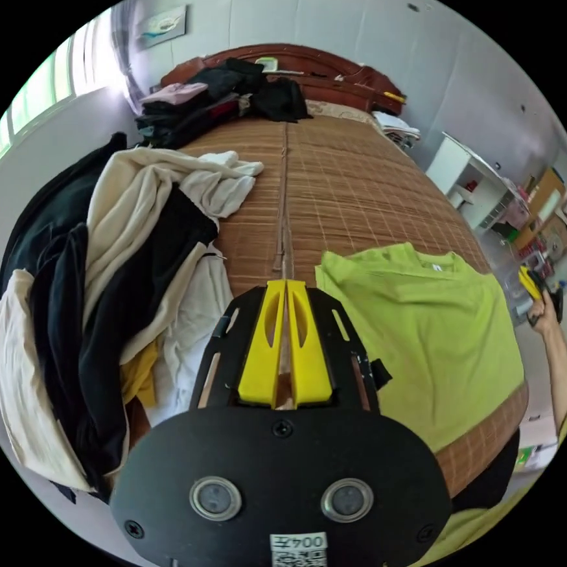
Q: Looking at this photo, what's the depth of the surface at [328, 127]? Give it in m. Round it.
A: 0.80 m
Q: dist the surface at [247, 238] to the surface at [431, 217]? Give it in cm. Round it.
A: 56 cm
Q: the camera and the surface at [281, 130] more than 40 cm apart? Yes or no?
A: yes
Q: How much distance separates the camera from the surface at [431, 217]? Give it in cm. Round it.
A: 44 cm
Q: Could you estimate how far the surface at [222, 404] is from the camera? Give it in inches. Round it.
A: 2 in
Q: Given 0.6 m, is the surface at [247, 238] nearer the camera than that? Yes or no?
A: yes
